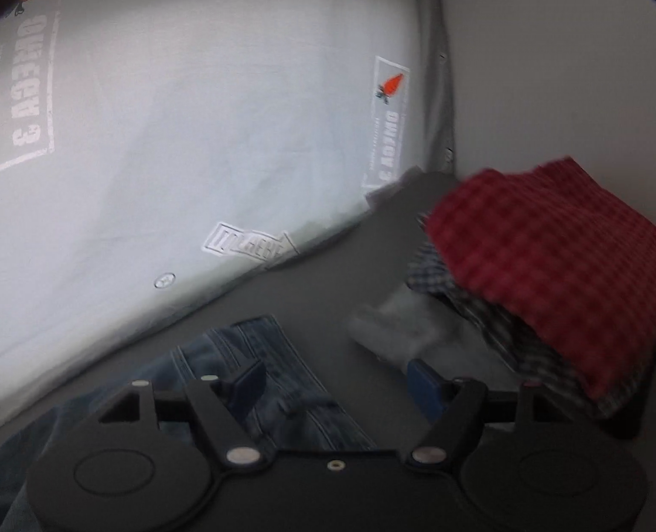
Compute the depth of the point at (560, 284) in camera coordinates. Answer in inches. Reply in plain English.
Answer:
The depth of the point at (560, 284) is 6 inches.
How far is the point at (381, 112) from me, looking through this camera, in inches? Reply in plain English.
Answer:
In this image, the depth of the point at (381, 112) is roughly 18 inches.
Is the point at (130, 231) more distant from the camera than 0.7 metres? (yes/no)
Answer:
no
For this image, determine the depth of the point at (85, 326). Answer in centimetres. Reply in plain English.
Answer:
The depth of the point at (85, 326) is 31 centimetres.
